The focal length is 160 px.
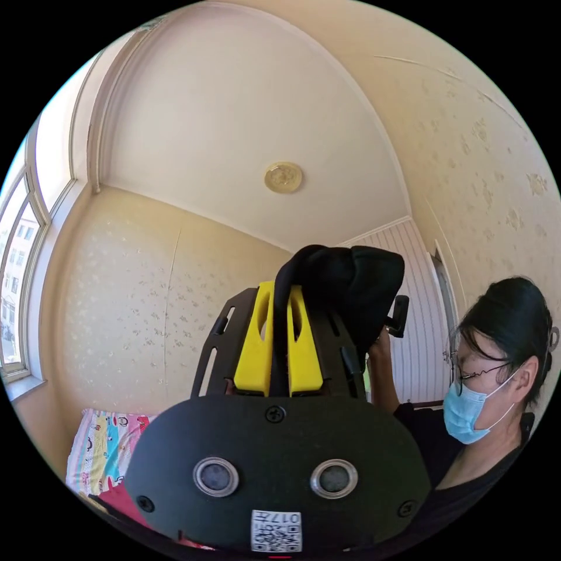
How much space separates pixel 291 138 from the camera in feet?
3.901

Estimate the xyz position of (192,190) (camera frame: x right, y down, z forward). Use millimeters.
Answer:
(-1075, -1140, 1582)

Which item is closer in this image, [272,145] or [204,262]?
[272,145]

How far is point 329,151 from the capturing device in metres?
1.301

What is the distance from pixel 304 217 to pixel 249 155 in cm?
111.2

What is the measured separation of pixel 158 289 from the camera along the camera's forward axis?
141.4 centimetres

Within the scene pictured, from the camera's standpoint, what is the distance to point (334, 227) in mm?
2352

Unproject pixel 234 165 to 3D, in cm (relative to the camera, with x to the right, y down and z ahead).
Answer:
(-51.5, -126.7, 140.2)

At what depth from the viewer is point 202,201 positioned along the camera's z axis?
1.771m

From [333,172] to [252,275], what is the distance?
1673mm

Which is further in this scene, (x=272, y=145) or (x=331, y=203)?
(x=331, y=203)

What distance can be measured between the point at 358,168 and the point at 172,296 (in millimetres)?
2455

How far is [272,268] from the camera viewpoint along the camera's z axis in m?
2.567

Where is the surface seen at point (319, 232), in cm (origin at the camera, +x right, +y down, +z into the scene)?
(57.6, -84.4, 247.5)

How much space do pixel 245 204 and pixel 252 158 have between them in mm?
627

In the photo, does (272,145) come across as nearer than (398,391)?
Yes

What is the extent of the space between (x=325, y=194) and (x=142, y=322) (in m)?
2.478

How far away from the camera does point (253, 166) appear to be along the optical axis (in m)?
1.445

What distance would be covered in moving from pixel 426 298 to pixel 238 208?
2.828 m

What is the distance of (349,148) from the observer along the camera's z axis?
123.7 centimetres

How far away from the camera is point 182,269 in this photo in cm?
164.2
